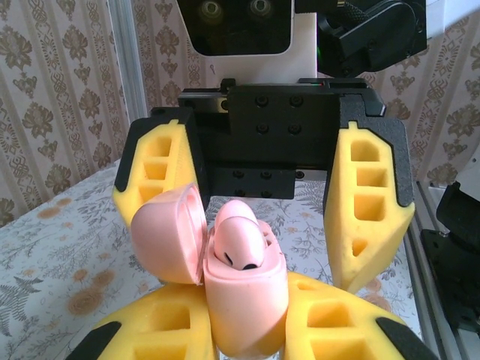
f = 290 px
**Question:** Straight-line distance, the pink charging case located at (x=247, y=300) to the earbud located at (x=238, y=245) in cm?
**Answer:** 1.2 centimeters.

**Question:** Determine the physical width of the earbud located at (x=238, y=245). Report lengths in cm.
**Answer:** 1.3 centimeters.

